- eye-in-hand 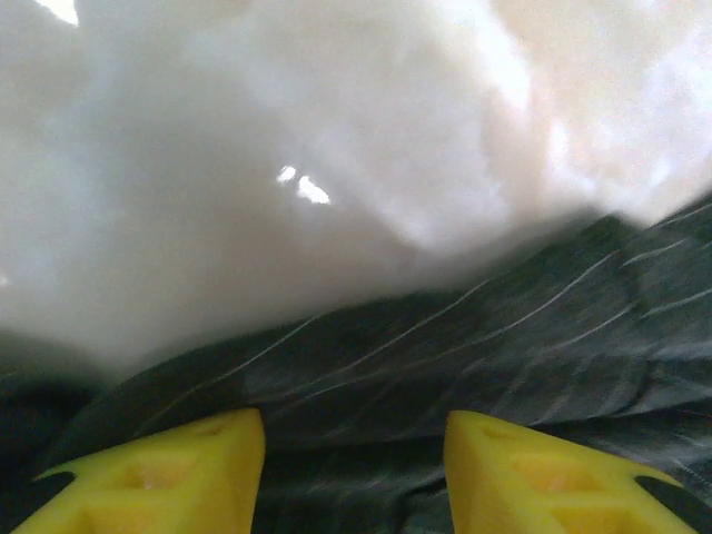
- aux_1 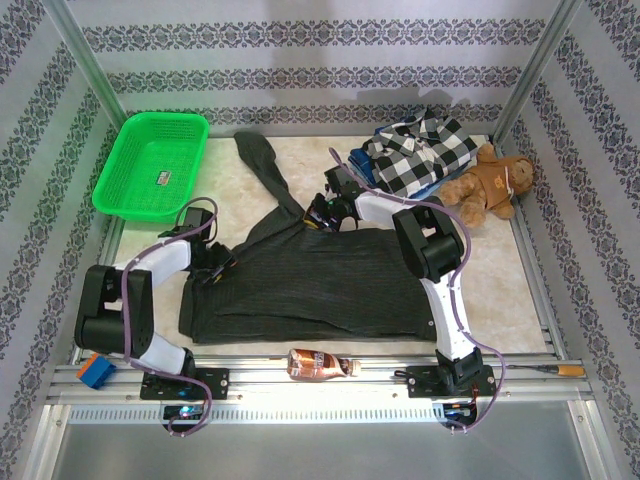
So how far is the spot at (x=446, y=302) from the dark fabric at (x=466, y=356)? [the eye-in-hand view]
1.4cm

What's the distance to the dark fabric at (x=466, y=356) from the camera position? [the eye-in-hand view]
10.1cm

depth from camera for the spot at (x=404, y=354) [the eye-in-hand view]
9.6cm

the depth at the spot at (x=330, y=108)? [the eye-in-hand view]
7.6cm

